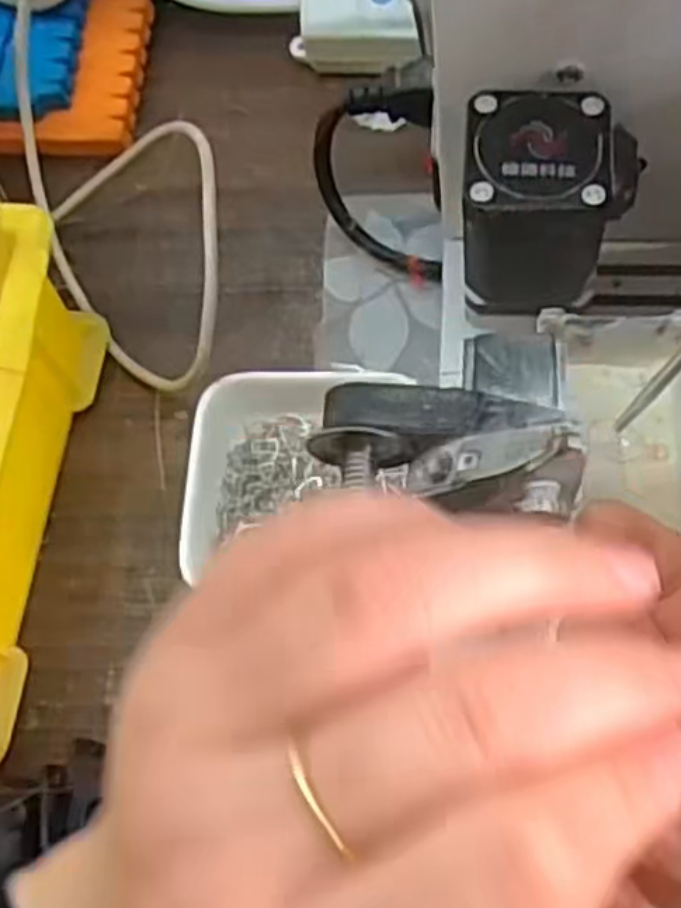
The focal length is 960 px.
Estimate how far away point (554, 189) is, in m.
0.267
